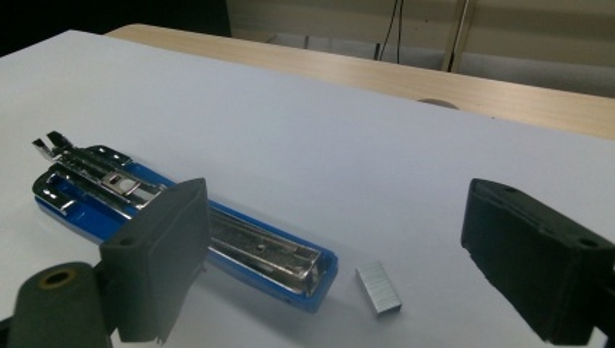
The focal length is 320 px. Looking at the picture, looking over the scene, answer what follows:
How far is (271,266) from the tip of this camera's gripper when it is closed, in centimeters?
4.2

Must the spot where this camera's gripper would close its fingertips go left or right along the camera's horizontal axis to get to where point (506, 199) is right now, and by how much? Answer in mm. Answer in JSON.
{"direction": "right", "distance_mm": 40}

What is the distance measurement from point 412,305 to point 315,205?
0.257ft

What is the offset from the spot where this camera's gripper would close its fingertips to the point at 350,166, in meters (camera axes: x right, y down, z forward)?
(0.021, -0.012, 0.106)

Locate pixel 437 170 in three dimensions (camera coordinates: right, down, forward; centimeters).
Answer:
(8.6, -0.2, 20.9)

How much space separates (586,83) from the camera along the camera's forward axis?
3.672ft

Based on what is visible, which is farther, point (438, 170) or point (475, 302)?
point (438, 170)

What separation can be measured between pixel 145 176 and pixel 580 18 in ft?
4.506

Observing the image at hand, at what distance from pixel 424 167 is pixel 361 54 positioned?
1.652m

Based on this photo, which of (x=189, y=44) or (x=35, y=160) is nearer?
(x=35, y=160)

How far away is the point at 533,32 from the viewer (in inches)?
43.14

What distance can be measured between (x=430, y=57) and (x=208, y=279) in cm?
139.6

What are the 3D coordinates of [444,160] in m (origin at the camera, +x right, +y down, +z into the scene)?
(0.094, -0.009, 0.216)

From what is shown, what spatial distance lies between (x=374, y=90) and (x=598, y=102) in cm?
20.0

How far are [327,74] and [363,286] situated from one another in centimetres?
26.6

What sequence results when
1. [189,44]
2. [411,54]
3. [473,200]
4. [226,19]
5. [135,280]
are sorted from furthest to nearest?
[411,54] > [226,19] > [189,44] > [473,200] > [135,280]

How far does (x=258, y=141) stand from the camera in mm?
247

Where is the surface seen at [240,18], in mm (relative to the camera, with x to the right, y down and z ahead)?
(-323, -750, 1514)

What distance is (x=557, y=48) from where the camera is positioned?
1.090m

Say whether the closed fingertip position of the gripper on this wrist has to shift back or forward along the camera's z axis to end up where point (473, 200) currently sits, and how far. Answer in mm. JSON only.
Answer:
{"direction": "back", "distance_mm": 30}

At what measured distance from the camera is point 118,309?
63mm

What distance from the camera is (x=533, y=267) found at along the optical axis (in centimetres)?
6.8

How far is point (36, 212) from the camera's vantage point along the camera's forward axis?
21.2cm

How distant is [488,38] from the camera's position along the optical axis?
3.829 ft

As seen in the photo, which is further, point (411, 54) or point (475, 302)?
point (411, 54)

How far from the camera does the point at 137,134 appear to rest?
0.268m

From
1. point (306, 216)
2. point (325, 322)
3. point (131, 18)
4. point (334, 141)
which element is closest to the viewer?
point (325, 322)
